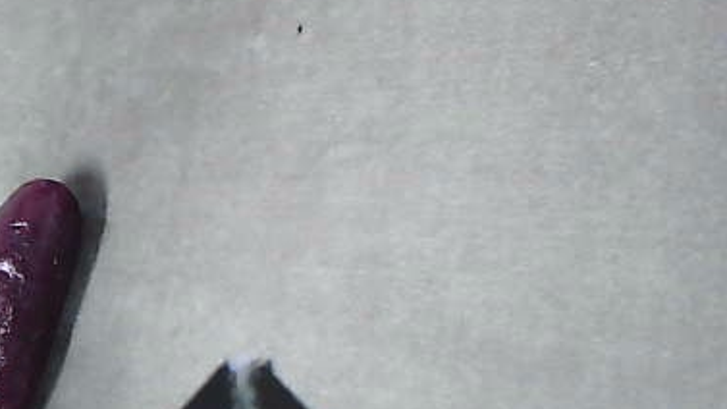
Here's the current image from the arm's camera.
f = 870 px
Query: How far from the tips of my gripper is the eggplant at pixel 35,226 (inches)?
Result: 13
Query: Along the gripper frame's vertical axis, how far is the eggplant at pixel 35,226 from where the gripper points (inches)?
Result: down: 4
